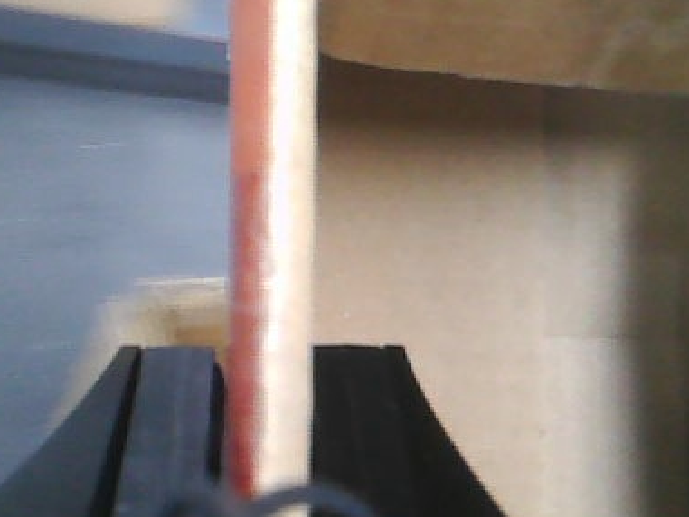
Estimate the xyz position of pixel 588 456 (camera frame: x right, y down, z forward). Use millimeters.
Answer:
(75, 61, 303)

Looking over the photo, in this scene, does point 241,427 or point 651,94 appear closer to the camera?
point 241,427

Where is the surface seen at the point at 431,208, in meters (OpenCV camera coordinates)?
(0.027, -0.016, 0.287)

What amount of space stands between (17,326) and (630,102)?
1.599ft

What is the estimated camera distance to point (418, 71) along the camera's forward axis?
11.24 inches

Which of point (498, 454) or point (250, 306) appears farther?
point (498, 454)

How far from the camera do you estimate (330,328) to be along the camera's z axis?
26.9 cm

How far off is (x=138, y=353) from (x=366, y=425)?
1.14 inches

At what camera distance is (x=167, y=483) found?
8.5cm

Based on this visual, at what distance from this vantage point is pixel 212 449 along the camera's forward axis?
8.8cm

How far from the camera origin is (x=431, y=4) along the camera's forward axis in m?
0.233

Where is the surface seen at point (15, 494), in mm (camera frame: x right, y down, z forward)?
(-28, 20, 77)

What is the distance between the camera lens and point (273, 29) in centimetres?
9.1

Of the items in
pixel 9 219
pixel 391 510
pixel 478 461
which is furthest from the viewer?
pixel 9 219

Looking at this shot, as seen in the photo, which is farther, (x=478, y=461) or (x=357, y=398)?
(x=478, y=461)

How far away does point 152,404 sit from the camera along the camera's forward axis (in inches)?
3.66

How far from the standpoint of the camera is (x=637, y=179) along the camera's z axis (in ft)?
1.034

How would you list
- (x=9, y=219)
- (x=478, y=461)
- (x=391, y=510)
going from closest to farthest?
(x=391, y=510)
(x=478, y=461)
(x=9, y=219)

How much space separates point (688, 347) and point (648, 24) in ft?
0.394

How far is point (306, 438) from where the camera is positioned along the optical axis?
8.3 centimetres

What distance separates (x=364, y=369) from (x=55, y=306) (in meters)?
0.624

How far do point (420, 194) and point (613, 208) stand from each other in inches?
2.72
